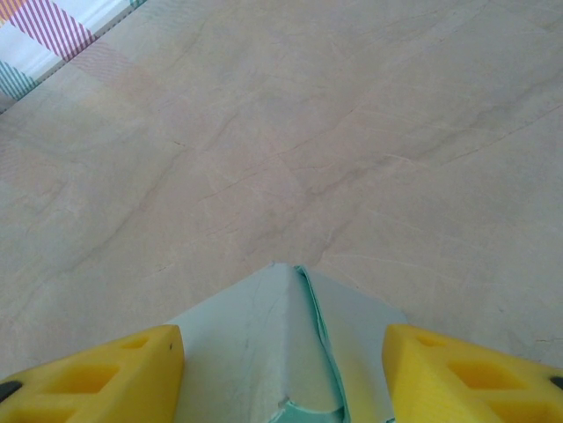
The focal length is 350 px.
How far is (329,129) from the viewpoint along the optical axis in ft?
0.75

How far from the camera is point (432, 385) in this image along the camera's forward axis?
0.07m

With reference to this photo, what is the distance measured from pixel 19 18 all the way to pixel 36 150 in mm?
196

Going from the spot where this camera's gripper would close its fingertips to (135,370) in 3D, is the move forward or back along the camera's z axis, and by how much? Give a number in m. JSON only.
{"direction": "back", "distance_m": 0.025}

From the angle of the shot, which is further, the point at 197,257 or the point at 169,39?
the point at 169,39

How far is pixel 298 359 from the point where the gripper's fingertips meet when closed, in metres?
0.009

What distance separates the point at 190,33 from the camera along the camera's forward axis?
1.197 feet

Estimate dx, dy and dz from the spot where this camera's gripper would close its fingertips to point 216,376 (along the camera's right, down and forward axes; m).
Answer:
(-0.018, 0.010, 0.002)

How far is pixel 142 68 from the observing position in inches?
15.64

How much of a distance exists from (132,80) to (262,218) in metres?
0.28

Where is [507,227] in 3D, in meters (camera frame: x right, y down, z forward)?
(0.105, 0.007, 0.156)

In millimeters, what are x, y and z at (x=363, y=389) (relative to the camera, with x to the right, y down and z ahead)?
(25, 51, 99)

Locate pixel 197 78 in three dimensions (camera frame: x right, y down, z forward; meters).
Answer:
(-0.076, -0.128, 0.329)

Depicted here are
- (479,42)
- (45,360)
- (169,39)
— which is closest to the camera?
(479,42)

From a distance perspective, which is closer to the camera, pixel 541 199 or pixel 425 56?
pixel 541 199

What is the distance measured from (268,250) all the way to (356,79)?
12.7 centimetres

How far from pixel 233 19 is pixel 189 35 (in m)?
0.06

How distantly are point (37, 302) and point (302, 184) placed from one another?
1.049ft

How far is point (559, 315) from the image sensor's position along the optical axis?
0.14 meters

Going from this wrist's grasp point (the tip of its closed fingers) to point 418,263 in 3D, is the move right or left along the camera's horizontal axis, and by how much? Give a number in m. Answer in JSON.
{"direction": "right", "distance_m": 0.069}

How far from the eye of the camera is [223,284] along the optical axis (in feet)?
0.77

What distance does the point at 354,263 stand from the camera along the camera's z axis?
0.19m

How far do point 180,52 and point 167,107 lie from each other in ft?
0.22

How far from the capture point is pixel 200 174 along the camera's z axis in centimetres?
28.3

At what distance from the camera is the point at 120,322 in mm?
279

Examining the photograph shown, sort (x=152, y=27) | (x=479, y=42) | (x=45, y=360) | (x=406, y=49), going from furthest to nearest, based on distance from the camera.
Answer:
(x=152, y=27) → (x=45, y=360) → (x=406, y=49) → (x=479, y=42)

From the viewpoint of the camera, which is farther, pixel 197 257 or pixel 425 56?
pixel 197 257
